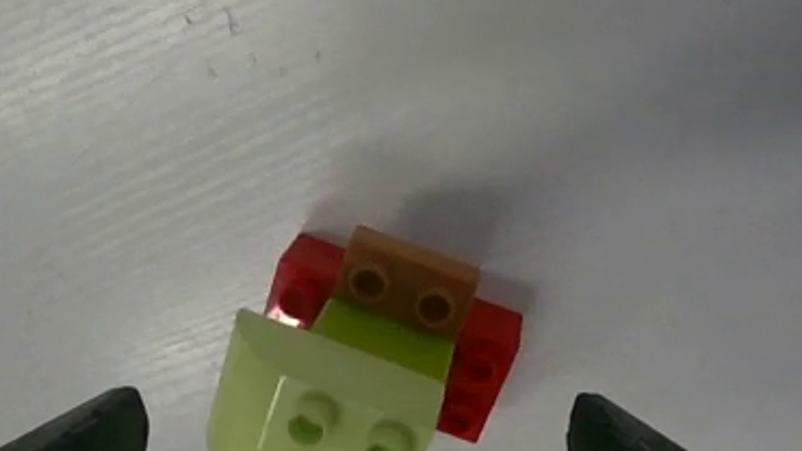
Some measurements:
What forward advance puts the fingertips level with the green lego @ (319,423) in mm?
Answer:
10
